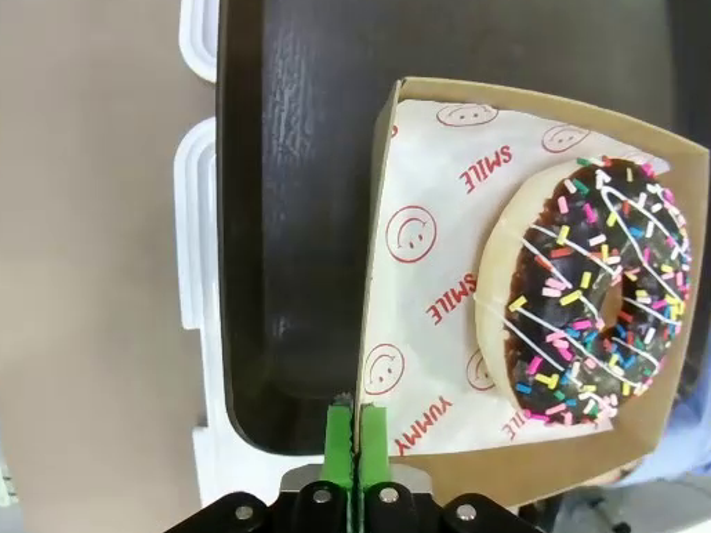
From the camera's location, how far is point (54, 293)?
0.413 metres

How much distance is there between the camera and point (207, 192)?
0.412 metres

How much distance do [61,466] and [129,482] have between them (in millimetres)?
80

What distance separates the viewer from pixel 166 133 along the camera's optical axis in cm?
40.6

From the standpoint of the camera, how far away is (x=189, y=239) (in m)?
0.400

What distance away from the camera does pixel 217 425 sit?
44.7cm

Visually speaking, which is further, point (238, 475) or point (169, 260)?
point (238, 475)

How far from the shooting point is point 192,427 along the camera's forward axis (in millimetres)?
456

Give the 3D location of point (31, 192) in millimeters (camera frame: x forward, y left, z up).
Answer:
(393, 299, 74)

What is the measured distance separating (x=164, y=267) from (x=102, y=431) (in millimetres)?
187

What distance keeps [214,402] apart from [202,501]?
0.363ft

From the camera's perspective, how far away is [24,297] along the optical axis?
408mm

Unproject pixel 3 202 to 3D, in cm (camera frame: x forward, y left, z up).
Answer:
(38.9, 33.2, 6.7)

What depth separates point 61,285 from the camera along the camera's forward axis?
412mm

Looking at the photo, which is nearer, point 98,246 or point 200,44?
point 200,44

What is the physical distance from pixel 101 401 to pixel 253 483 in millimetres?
176

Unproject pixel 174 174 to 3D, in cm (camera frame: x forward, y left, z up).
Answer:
(38.8, 14.7, 7.7)

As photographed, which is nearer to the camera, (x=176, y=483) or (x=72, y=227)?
(x=72, y=227)

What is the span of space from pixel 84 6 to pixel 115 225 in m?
0.213

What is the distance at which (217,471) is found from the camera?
44.9 centimetres

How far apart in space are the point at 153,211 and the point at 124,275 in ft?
0.212
